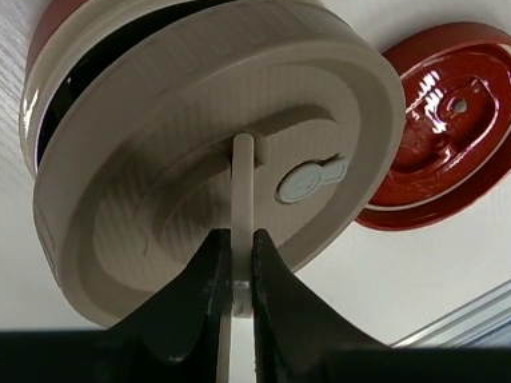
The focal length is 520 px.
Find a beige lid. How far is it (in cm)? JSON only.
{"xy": [132, 176], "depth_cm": 12.5}
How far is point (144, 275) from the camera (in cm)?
15.4
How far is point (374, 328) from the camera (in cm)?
39.9
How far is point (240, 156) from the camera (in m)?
0.134
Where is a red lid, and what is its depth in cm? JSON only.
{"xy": [476, 86], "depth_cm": 25.4}
